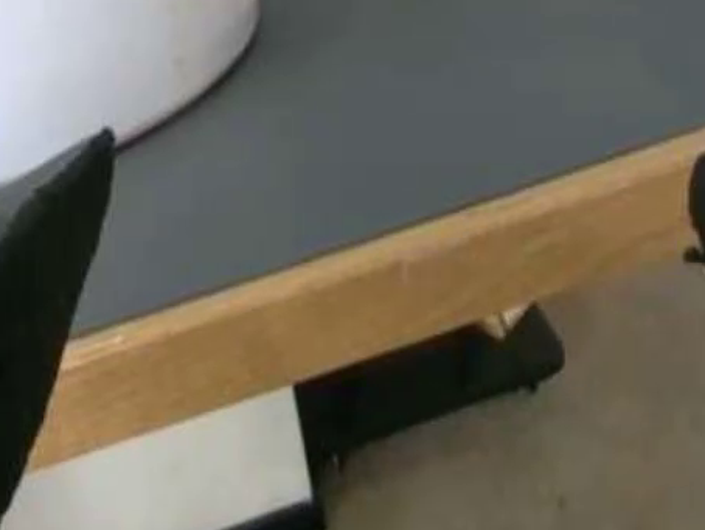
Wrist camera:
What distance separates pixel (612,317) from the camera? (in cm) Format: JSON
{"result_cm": 143.6}
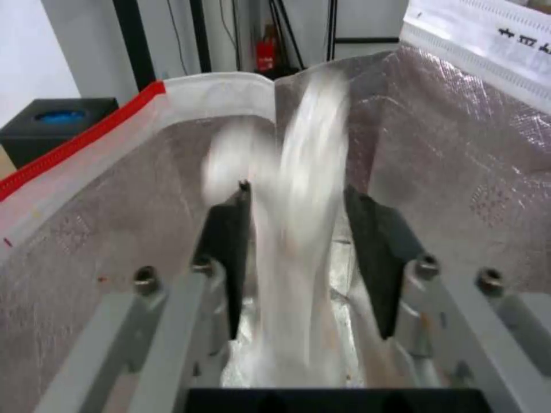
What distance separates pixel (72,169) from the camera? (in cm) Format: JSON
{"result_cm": 18.5}
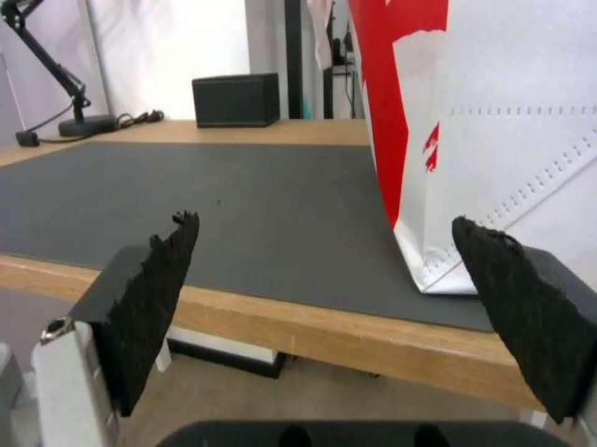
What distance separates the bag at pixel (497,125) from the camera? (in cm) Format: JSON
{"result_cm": 19.3}
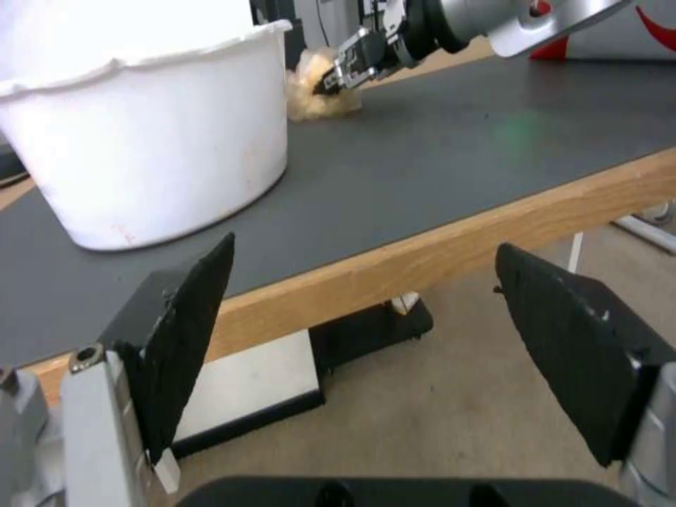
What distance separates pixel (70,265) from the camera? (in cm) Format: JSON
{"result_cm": 24.7}
